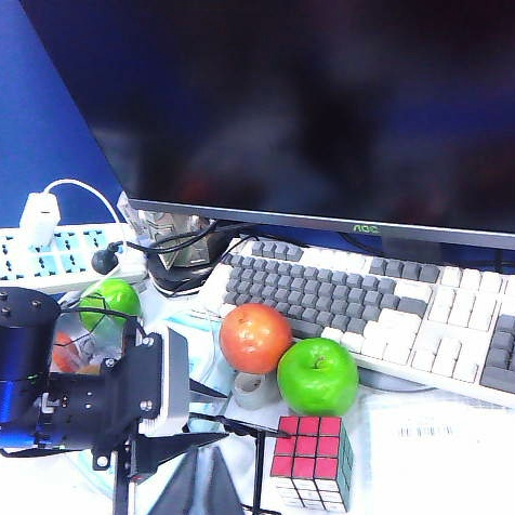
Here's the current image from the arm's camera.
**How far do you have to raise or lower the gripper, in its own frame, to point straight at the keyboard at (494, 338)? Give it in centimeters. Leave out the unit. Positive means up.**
-22.7

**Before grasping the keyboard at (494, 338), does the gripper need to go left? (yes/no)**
no

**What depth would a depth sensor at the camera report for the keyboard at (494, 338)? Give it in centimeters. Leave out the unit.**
46.8

